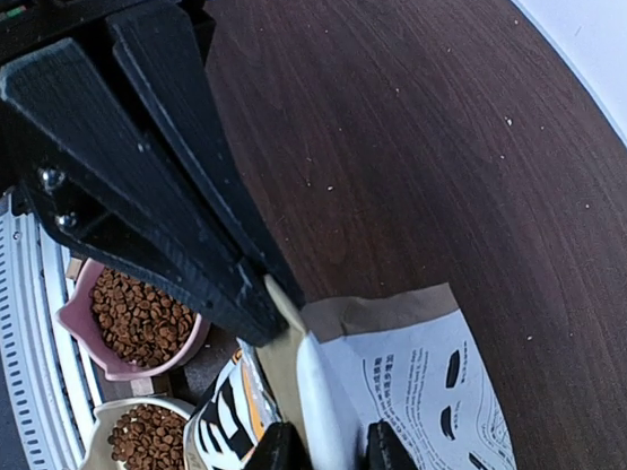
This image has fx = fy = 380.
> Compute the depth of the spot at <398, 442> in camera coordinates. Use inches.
Roughly 3.1 in.
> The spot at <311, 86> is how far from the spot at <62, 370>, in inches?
~16.3 in
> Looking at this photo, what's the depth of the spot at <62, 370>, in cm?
The spot at <62, 370> sits about 32.1 cm away.
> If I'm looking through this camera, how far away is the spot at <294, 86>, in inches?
The spot at <294, 86> sits about 16.5 in away.
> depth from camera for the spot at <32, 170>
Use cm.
I'd estimate 6.3 cm.
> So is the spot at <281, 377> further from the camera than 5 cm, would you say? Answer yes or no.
yes
